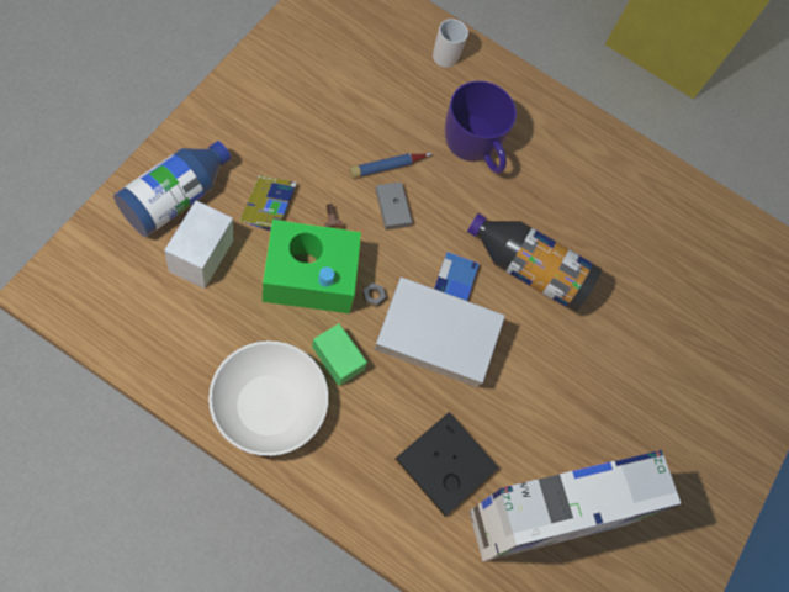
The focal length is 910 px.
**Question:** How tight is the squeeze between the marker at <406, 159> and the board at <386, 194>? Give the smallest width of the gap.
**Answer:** 2 centimetres.

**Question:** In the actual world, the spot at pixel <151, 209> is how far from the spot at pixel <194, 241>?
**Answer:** 7 centimetres.

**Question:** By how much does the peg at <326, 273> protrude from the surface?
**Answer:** 2 centimetres.

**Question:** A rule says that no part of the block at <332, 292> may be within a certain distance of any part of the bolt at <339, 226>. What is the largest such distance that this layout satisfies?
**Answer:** 2 centimetres.

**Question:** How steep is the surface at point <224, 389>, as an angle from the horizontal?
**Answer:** 52°.

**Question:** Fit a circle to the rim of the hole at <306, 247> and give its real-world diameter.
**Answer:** 4 centimetres.

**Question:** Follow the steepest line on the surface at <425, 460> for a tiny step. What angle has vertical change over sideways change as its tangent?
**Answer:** 0°.

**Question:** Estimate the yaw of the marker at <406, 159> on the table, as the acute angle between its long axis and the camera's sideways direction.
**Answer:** 20°.

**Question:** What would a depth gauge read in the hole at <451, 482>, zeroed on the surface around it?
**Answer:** 1 centimetre.

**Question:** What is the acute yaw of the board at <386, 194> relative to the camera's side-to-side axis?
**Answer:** 77°.

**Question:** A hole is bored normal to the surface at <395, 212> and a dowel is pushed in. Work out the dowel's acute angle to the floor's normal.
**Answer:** 0°.

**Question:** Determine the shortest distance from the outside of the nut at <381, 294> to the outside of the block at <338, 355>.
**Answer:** 5 centimetres.

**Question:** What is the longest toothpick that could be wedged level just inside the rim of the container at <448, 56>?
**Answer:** 4 centimetres.

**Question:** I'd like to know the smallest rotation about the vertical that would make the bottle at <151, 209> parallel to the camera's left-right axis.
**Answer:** 44°.

